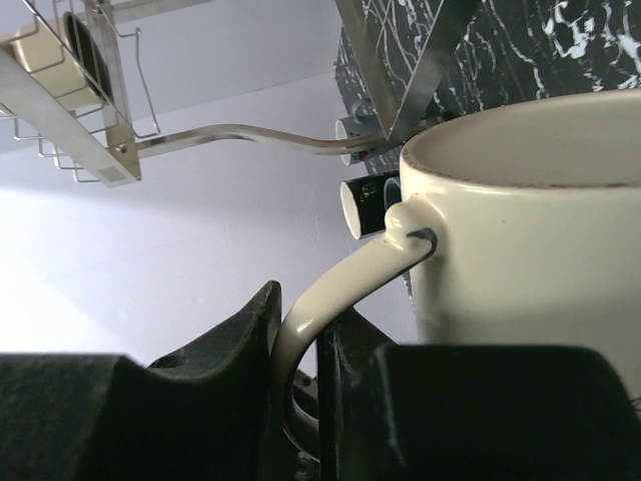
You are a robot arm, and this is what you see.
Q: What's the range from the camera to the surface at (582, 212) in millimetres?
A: 83
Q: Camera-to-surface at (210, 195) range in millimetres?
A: 851
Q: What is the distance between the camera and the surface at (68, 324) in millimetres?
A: 790
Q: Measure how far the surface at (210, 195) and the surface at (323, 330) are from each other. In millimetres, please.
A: 801
